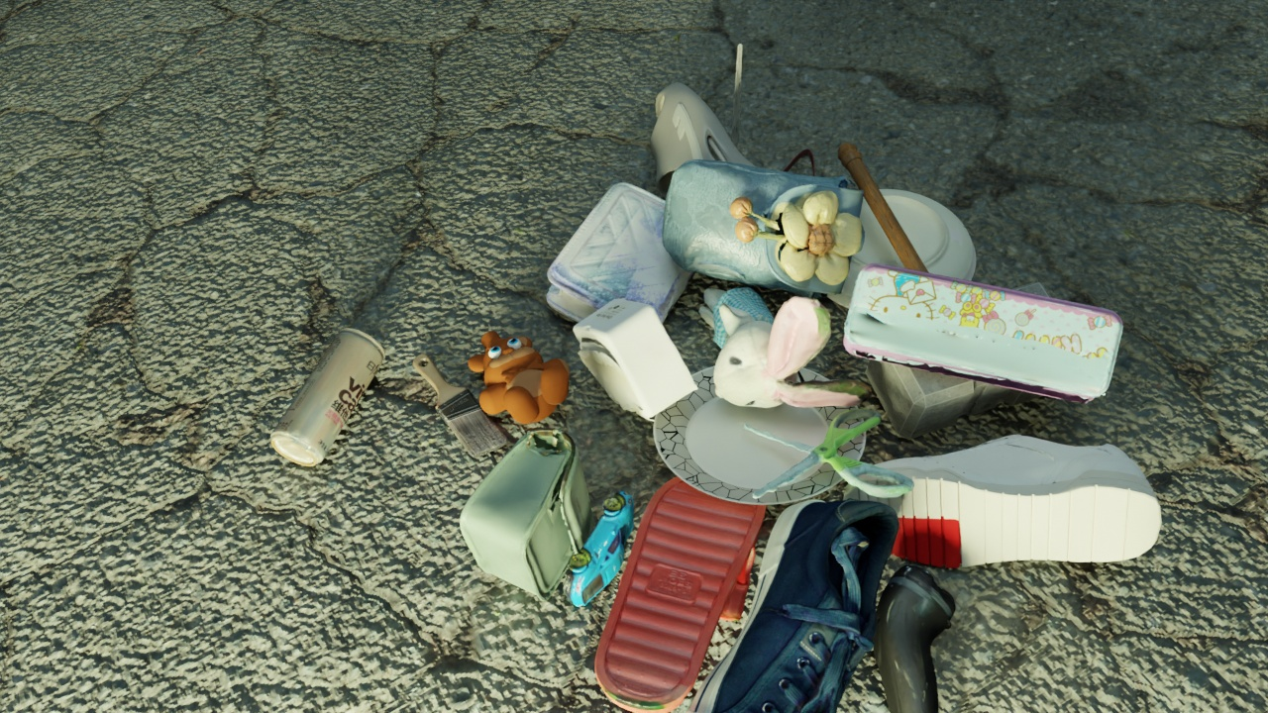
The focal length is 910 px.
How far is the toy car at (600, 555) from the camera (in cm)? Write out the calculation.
Opposite edges: (631, 497), (573, 605)
Real span across the view ≈ 10.4 cm
Span in pixels = √((631 - 573)² + (605 - 497)²) = 123 px
Depth = focal length · real span / span in pixels = 910 · 10.4 / 123 = 76.9 cm
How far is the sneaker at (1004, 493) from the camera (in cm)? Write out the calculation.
Opposite edges: (888, 503), (1154, 493)
Real span across the view ≈ 22.3 cm
Span in pixels = √((1154 - 888)² + (503 - 493)²) = 266 px
Depth = focal length · real span / span in pixels = 910 · 22.3 / 266 = 76.3 cm
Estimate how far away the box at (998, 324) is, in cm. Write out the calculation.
Opposite edges: (849, 306), (1116, 360)
Real span across the view ≈ 22.8 cm
Span in pixels = √((1116 - 849)² + (360 - 306)²) = 272 px
Depth = focal length · real span / span in pixels = 910 · 22.8 / 272 = 76.3 cm
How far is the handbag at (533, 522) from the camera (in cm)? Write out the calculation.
Opposite edges: (571, 438), (485, 571)
Real span across the view ≈ 13.1 cm
Span in pixels = √((571 - 485)² + (571 - 438)²) = 158 px
Depth = focal length · real span / span in pixels = 910 · 13.1 / 158 = 75.4 cm
